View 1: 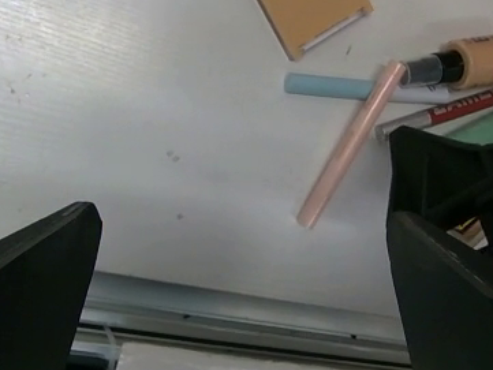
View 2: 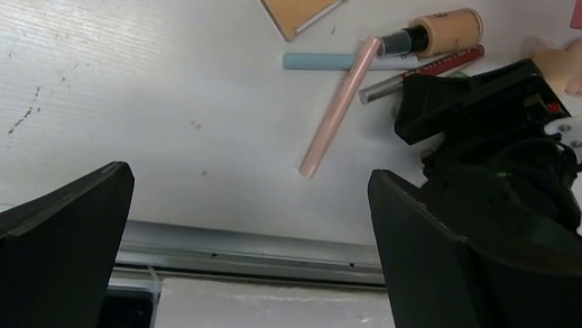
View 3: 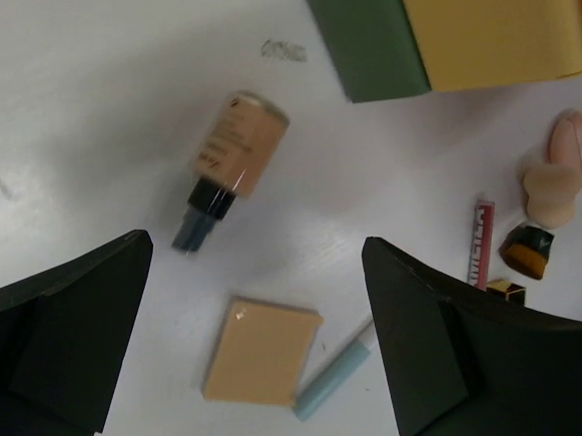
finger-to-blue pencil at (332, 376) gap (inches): 7.3
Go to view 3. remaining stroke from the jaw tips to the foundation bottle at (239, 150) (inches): 2.7
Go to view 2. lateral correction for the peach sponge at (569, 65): right
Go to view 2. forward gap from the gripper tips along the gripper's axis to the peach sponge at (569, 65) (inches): 9.5
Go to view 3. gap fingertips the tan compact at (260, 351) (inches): 5.3
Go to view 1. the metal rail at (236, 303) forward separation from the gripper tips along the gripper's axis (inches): 3.1
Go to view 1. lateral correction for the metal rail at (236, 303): left
